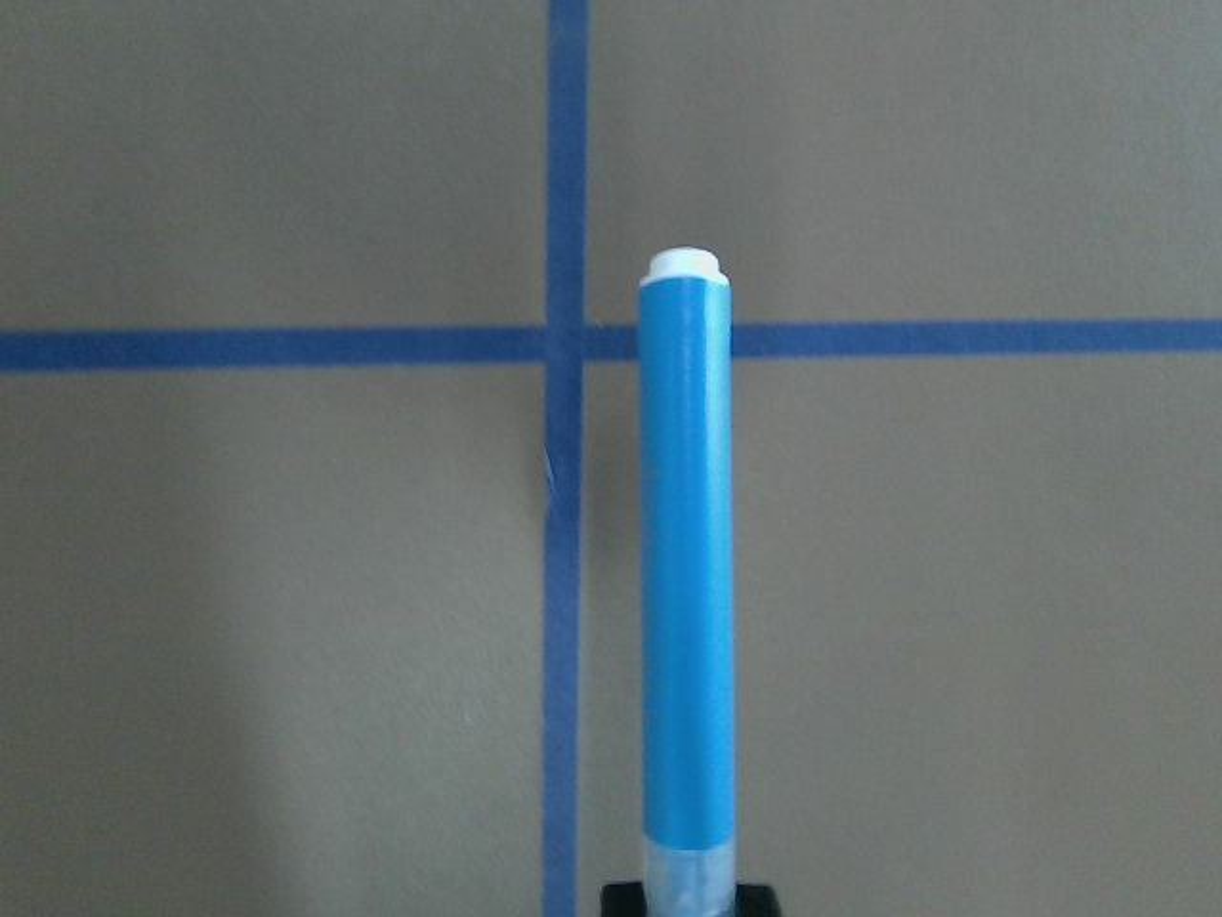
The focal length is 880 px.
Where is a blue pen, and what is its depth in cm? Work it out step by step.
Pixel: (684, 291)
Endpoints: (644, 583), (732, 582)
Size in pixels = √((732 − 644)² + (583 − 582)²) = 88 px
Physical size ≈ 1.3 cm
Depth = focal length × physical size ÷ size in pixels = 880 × 1.3 ÷ 88 = 13.0 cm
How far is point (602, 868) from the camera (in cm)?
26.3
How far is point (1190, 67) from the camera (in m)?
0.24
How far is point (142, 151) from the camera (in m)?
0.20
